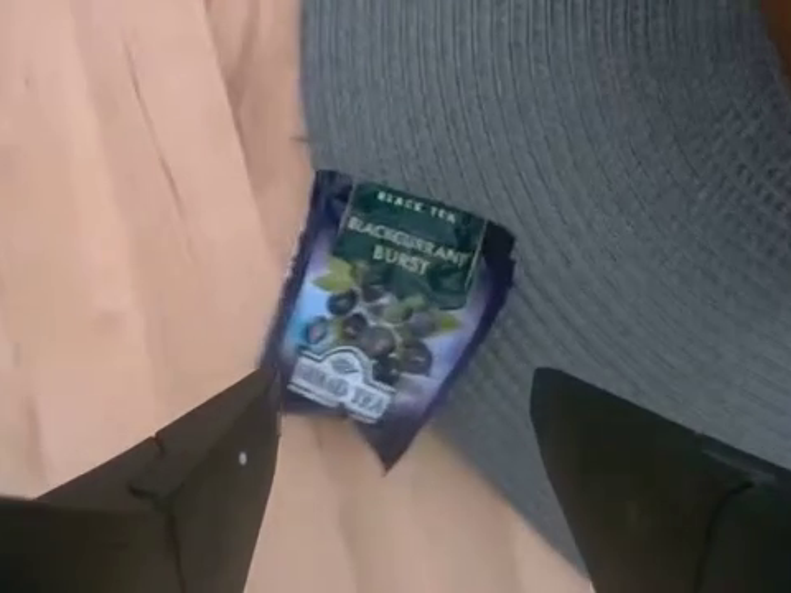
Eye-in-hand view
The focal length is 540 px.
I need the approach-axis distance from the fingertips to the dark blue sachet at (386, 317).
approx. 1.6 inches
